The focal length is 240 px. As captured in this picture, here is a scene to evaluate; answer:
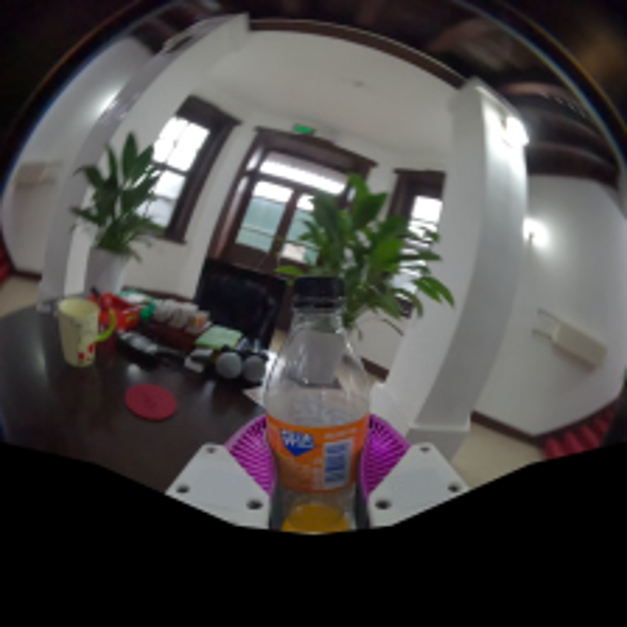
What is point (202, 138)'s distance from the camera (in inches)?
107.91

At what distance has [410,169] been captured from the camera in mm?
3076

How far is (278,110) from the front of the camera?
8.871ft

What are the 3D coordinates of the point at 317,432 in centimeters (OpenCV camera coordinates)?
(0.1, 5.0, 9.3)

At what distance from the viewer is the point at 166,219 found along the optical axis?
293.6 centimetres

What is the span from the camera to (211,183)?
3.005m

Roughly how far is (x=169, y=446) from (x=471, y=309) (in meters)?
1.198

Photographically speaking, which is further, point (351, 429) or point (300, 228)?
point (300, 228)

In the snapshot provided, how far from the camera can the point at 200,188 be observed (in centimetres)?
294.1

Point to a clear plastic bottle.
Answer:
(314, 426)

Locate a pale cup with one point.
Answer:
[79,328]

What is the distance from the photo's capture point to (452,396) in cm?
106.1

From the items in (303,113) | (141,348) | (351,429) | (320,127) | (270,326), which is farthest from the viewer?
(320,127)

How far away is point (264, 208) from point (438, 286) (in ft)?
11.459

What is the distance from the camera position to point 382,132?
2664mm

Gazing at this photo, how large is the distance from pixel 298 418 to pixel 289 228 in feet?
12.340

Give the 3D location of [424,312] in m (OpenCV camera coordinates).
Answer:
(0.617, 0.000, 1.291)

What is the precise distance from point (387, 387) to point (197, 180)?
11.626 feet

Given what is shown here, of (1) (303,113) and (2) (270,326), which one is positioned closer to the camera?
(2) (270,326)

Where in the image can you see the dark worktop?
(85, 407)
